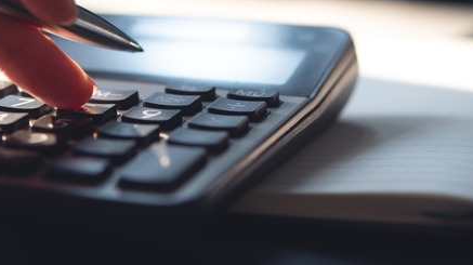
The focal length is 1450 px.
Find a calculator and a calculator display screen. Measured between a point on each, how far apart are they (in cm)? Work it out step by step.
Calculator: at (106, 141), depth: about 32.7 cm
Calculator display screen: at (219, 53), depth: about 41.7 cm
Gap in the image plane: about 3.2 cm
Depth gap = 41.7 - 32.7 = 9.0 cm
Straight-line distance = sqrt(gap in the image plane^2 + depth gap^2) = sqrt(3.2^2 + 9.0^2) = 9.6 cm
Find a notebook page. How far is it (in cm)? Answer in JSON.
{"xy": [437, 123], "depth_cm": 38.7}
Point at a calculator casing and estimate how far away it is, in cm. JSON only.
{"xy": [110, 198], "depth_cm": 29.9}
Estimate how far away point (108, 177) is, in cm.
31.0
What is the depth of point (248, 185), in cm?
32.1
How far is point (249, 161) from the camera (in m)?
0.323
